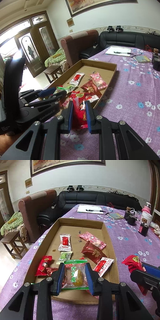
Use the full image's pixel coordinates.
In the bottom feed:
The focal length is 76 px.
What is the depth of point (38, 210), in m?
1.14
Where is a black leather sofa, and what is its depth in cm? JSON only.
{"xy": [87, 197], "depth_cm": 121.6}
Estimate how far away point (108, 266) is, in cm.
16.0
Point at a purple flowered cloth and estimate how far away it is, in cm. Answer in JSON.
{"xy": [137, 239], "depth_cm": 26.8}
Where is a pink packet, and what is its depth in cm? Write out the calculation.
Pixel: (93, 239)
Endpoints: (82, 233), (104, 247)
Span in the image = √((104 − 82)² + (247 − 233)²) = 26 px
Real span ≈ 9.0 cm
Depth = focal length × real span ÷ span in the image = 76 × 9.0 ÷ 26 = 26.3 cm
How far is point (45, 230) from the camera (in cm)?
131.4
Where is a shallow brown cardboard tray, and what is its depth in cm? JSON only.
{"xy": [110, 245], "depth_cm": 21.1}
